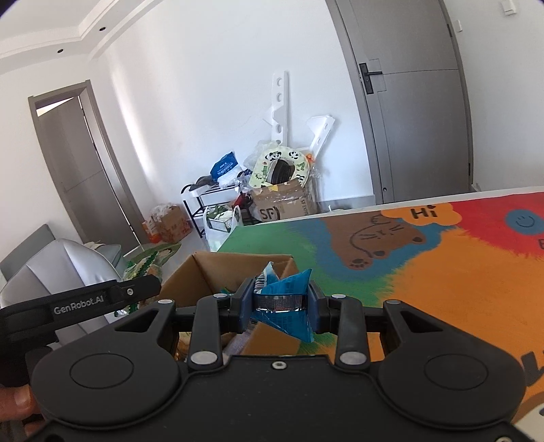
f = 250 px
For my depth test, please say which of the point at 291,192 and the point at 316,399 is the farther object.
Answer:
The point at 291,192.
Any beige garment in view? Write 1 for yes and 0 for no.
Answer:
0
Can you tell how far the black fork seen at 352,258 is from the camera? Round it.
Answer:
I can't spot any black fork.
